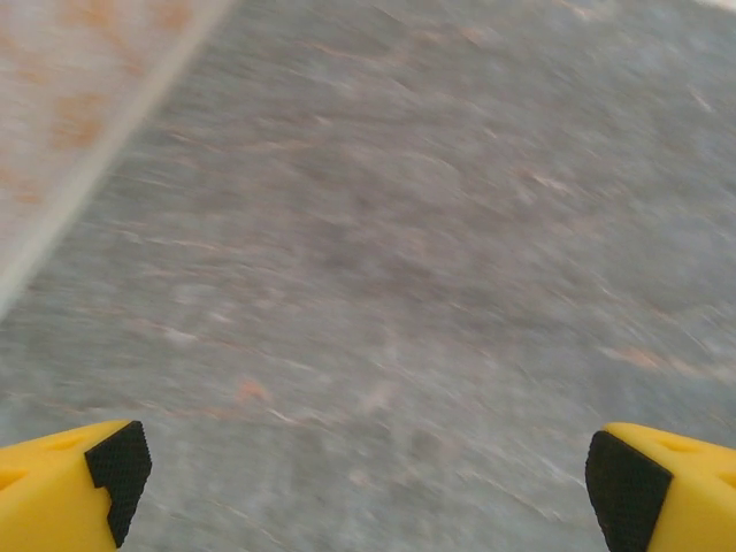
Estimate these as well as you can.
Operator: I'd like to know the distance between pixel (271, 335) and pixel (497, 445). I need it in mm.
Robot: Approx. 150 millimetres.
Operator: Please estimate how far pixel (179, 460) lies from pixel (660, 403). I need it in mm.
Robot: Approx. 286 millimetres.
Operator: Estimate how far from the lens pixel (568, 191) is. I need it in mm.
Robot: Approx. 314 millimetres.
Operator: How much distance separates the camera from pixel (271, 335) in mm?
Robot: Approx. 285 millimetres.
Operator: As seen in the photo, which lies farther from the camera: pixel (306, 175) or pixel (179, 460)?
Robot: Pixel (306, 175).
